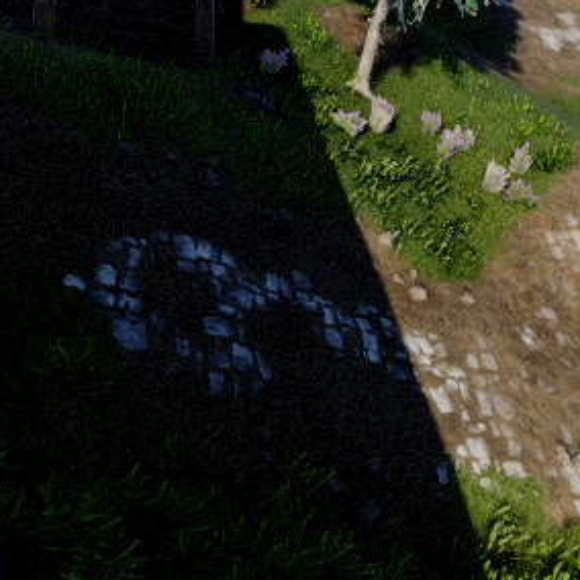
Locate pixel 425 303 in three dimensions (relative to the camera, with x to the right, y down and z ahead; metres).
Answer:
(2.27, 0.19, 10.84)

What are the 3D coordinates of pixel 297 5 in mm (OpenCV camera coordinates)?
(202, -7437, 16727)

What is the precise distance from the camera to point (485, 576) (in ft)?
26.2

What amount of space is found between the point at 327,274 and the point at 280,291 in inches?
47.2

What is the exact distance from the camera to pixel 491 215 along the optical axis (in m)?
13.4

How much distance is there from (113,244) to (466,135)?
31.4 ft

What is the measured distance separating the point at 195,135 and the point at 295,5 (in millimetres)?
8500

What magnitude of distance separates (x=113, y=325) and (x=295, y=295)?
9.67 ft

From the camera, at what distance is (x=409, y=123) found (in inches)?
588

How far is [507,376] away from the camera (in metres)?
10.2

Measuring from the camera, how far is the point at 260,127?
440 inches

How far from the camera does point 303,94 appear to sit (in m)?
13.7

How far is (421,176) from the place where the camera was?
13384 millimetres

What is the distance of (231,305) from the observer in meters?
8.43

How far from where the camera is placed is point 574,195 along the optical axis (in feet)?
46.2

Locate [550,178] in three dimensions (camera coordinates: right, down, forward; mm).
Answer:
(5785, -2500, 14262)

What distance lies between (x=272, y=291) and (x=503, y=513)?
4281mm
